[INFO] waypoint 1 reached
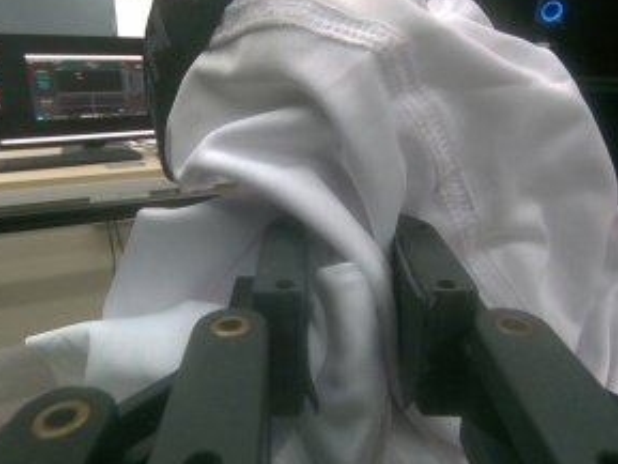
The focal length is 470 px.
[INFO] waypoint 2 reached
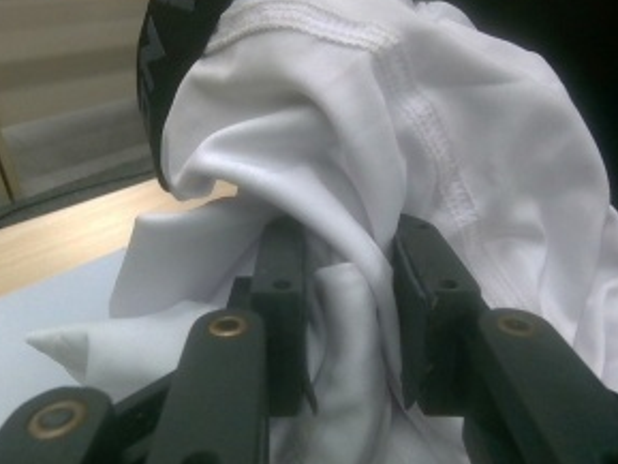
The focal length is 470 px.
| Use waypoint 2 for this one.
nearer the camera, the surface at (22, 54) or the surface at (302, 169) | The surface at (302, 169) |
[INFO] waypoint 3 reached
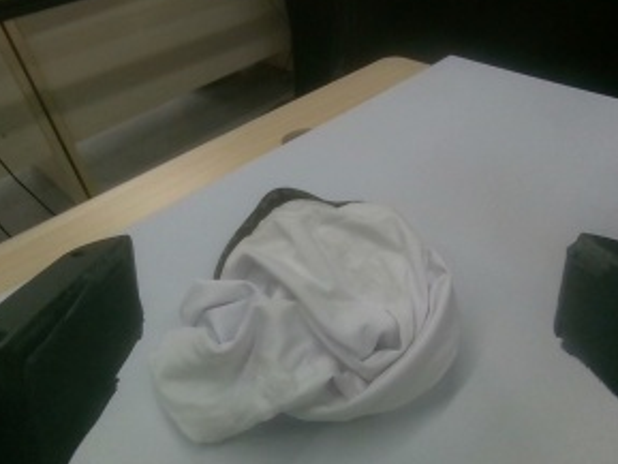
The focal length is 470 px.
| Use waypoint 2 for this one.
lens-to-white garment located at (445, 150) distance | 0.09m |
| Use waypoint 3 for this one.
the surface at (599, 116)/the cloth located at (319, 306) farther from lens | The surface at (599, 116) |
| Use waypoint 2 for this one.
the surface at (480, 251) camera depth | 0.09m |
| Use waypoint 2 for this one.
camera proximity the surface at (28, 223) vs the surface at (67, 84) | The surface at (28, 223) |
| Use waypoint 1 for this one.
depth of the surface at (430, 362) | 0.08m |
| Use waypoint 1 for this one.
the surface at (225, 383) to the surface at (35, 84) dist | 1.69m |
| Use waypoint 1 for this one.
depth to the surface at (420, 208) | 0.10m |
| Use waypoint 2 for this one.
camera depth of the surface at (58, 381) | 0.27m |
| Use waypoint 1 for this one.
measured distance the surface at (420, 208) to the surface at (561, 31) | 1.58m |
